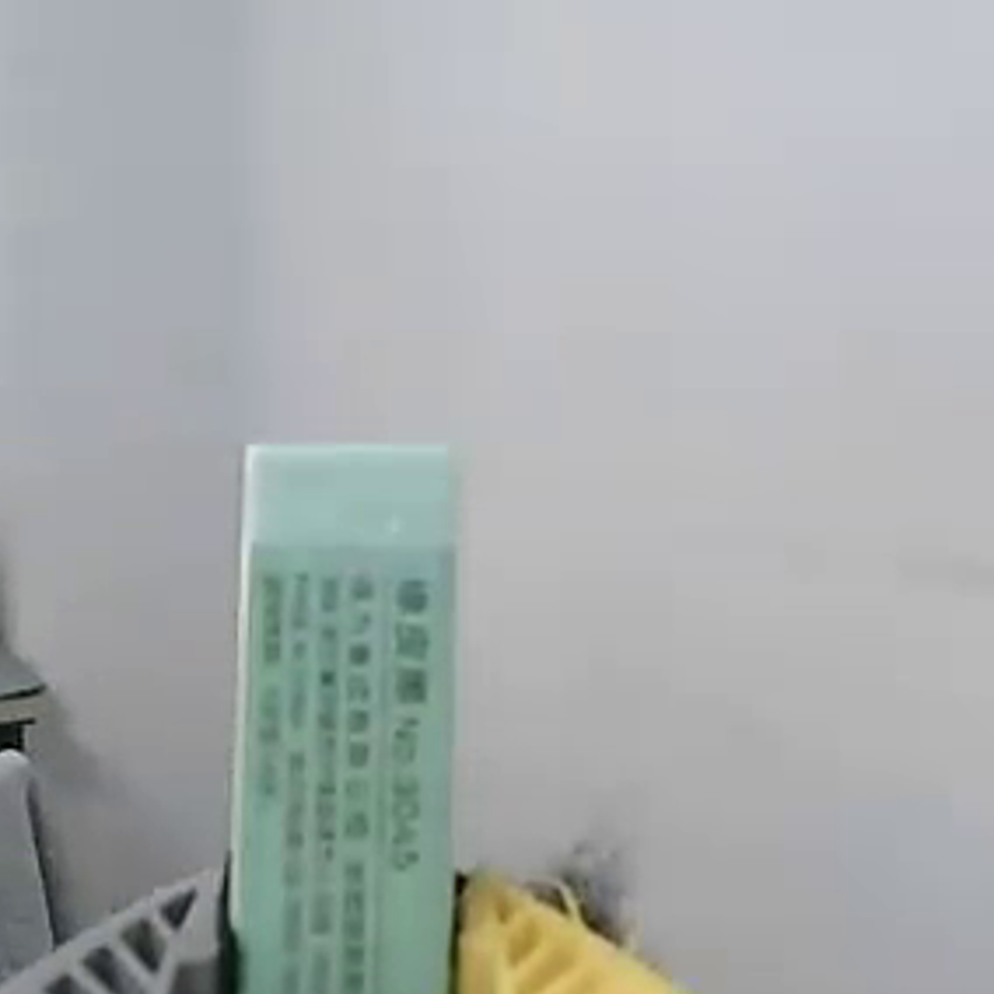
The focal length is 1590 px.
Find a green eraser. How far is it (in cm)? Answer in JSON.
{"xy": [341, 855], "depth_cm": 13.8}
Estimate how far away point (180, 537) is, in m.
1.91
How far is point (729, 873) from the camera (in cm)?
118.0
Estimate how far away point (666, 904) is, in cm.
125.3
